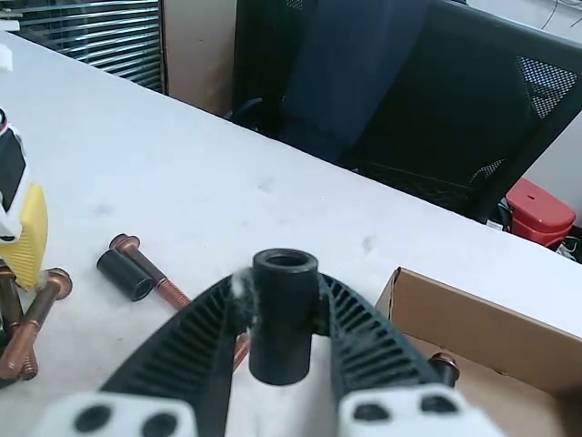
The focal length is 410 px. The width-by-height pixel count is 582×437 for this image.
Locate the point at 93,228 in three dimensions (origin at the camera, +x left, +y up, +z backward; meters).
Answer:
(0.147, -0.007, -0.293)

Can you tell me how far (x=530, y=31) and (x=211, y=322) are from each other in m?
0.506

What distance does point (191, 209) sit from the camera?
338 mm

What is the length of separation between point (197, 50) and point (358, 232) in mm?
1122

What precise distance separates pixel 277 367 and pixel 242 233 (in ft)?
0.711

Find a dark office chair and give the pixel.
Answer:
(409, 101)

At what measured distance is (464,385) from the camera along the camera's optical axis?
266mm

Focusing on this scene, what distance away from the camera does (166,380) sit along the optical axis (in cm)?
8.5

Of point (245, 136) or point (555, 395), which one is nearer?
point (555, 395)

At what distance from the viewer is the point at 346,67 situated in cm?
47.1

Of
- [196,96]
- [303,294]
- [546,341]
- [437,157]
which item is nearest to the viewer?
[303,294]

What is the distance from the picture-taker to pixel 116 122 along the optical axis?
42.0 centimetres

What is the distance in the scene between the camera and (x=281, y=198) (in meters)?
0.388

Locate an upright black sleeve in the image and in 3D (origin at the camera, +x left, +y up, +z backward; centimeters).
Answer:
(284, 314), at (0.4, -2.7, -11.6)

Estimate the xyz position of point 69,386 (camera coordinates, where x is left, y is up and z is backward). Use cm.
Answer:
(11.3, -8.3, -20.2)

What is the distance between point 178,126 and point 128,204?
0.154 metres

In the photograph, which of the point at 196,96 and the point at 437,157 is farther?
the point at 196,96

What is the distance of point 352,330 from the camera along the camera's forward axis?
4.02 inches

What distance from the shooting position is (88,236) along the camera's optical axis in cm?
28.5
